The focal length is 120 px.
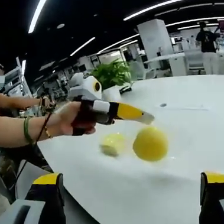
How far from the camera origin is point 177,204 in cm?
19.4

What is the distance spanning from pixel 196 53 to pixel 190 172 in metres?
3.17

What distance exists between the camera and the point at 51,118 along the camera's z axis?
0.28m

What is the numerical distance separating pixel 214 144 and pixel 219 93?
41.9 centimetres

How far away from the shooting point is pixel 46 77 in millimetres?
5308

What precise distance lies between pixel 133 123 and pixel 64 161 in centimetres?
39.1

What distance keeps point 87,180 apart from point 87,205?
10.1cm

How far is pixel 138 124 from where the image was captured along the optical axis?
57.0 centimetres

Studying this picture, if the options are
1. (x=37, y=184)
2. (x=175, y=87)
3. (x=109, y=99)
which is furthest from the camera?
(x=109, y=99)

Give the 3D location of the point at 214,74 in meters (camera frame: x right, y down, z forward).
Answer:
(2.346, -0.965, 2.105)

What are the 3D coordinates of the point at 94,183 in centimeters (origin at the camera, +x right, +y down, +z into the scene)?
(-6.6, 23.2, 35.9)

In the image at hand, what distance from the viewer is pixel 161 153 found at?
23.0 centimetres

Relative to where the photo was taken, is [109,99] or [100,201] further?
[109,99]

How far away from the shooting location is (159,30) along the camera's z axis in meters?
4.01

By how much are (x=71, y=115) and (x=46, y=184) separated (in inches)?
8.31

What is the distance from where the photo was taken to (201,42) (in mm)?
1957

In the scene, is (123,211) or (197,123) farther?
(197,123)

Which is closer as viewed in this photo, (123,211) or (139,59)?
(123,211)

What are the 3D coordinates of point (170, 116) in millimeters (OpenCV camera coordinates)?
(262, 19, 518)

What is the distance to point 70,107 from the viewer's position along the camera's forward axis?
10.96 inches

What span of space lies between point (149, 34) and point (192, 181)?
5487 millimetres

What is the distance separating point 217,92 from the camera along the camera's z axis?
1.704 feet

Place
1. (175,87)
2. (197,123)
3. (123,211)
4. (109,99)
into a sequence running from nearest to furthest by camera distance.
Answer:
(123,211), (197,123), (175,87), (109,99)
